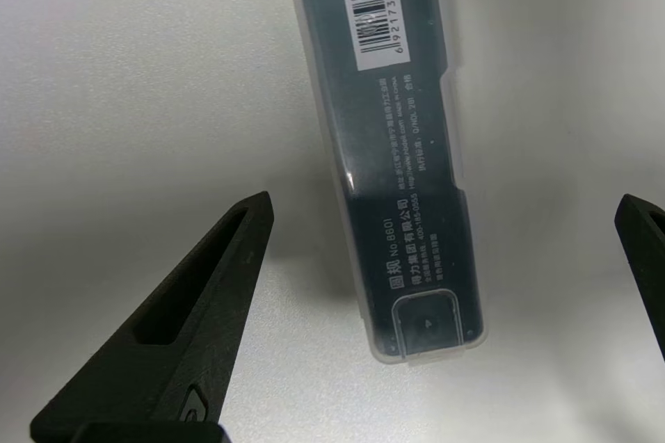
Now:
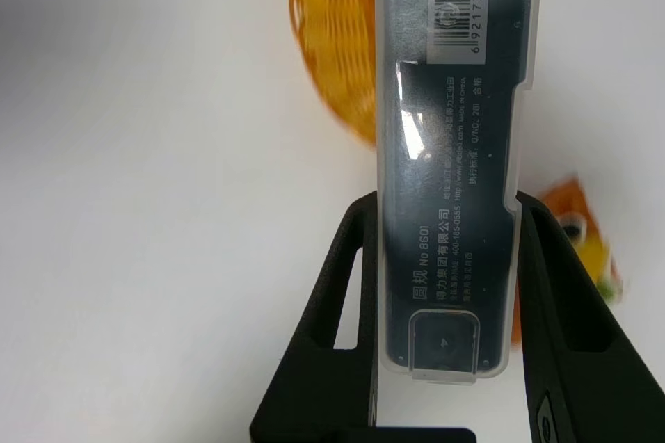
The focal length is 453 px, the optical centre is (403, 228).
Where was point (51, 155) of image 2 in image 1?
out of view
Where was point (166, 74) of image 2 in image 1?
out of view
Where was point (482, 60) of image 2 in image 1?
moved
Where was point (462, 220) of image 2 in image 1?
moved
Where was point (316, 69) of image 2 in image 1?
out of view
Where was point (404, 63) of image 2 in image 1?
moved
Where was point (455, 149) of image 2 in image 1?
moved
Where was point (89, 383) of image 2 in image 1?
out of view
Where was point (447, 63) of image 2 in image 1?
moved
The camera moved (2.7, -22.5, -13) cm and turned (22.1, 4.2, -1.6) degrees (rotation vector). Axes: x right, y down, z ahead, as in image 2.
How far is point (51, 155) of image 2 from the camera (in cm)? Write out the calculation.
Match in image 1: out of view, so can't triangulate
Depth by eye: about 28.1 cm
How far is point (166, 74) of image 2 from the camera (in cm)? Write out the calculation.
Match in image 1: out of view, so can't triangulate
Depth by eye: about 29.7 cm
